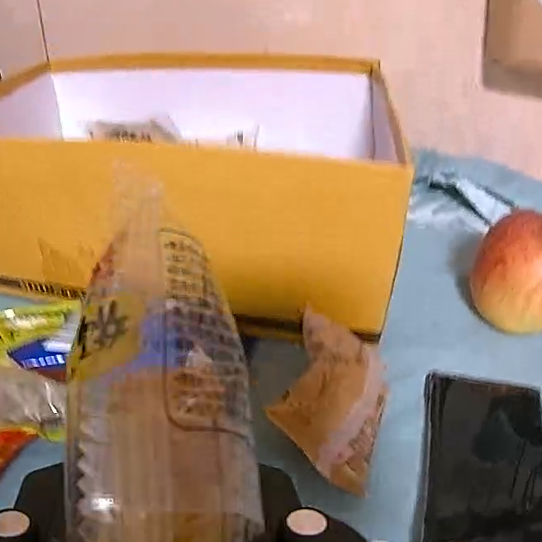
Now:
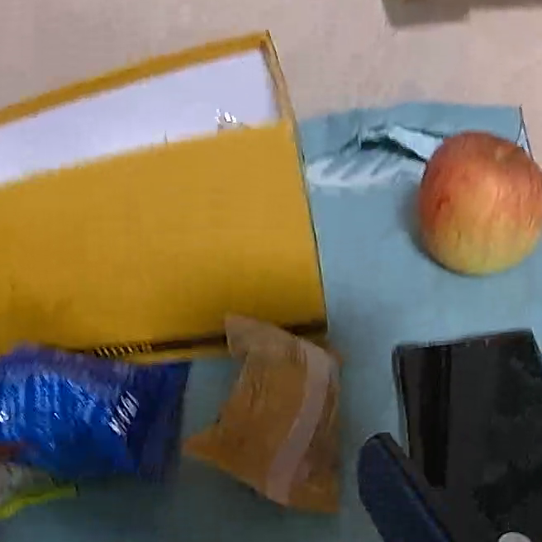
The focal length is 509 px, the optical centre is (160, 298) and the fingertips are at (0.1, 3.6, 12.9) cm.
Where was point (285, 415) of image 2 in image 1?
[344, 405]
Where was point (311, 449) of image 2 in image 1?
[356, 439]
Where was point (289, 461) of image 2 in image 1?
[337, 444]
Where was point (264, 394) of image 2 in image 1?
[333, 383]
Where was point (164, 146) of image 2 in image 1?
[289, 152]
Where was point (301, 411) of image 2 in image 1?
[357, 405]
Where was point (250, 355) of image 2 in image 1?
[324, 348]
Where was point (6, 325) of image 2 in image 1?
[89, 263]
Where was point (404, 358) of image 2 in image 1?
[436, 383]
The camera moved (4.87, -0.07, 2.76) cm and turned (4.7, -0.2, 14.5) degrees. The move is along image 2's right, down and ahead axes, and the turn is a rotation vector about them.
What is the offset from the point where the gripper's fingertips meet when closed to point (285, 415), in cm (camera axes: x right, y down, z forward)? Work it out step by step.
Same point in image 1: (344, 405)
Lens distortion: too large to triangulate
Estimated depth ≈ 18.7 cm
Right of the camera ≈ 4.8 cm
Down from the camera ≈ 4.5 cm
Offset = (right, down, depth) − fingertips = (4.8, 4.5, 18.7) − (0.1, 3.6, 12.9) = (4.7, 0.9, 5.8) cm
Between the fingers? no
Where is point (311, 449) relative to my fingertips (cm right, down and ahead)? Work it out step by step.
Same point in image 1: (356, 439)
Lens distortion: too large to triangulate
Estimated depth ≈ 18.5 cm
Right of the camera ≈ 5.8 cm
Down from the camera ≈ 5.9 cm
Offset = (right, down, depth) − fingertips = (5.8, 5.9, 18.5) − (0.1, 3.6, 12.9) = (5.7, 2.3, 5.6) cm
Between the fingers? no
